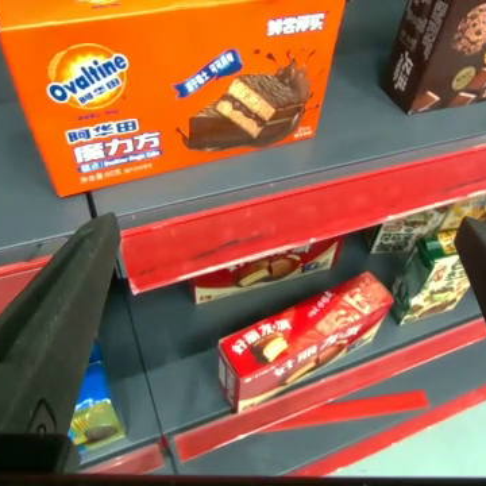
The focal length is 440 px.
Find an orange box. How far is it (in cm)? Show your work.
Location: (168, 85)
Opposite edges: (19, 97), (323, 97)
Apparent span = 323 - 19 = 304 px
True span: about 16.8 cm
Depth = focal length * true span / apparent span = 440 * 16.8 / 304 = 24.3 cm
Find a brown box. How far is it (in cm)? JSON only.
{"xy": [461, 41], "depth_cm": 29.5}
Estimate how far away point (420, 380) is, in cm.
101.5
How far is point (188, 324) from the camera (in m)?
0.64
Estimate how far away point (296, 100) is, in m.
0.27
